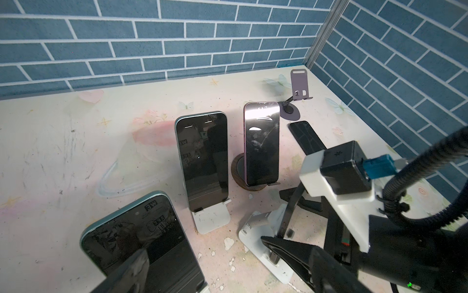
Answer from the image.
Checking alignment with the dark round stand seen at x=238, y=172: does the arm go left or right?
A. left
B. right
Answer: B
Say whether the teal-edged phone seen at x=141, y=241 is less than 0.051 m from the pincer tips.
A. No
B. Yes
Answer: A
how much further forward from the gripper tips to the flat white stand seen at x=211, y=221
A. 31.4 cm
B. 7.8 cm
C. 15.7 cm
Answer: C
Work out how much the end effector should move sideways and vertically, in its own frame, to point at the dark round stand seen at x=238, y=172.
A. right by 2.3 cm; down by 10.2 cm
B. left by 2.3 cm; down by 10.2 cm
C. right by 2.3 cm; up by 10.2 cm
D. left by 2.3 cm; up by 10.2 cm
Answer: A
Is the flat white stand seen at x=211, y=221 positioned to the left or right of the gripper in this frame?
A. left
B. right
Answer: A
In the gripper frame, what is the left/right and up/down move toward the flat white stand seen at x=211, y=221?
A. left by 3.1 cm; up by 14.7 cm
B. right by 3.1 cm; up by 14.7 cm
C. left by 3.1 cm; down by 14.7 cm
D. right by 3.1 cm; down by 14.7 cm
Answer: C
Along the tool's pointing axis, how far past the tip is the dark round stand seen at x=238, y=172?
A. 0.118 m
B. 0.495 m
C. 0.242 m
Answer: C
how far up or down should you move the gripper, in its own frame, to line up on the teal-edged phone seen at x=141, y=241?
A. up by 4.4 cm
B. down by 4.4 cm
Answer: B
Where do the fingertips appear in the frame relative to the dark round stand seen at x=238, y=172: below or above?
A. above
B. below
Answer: B
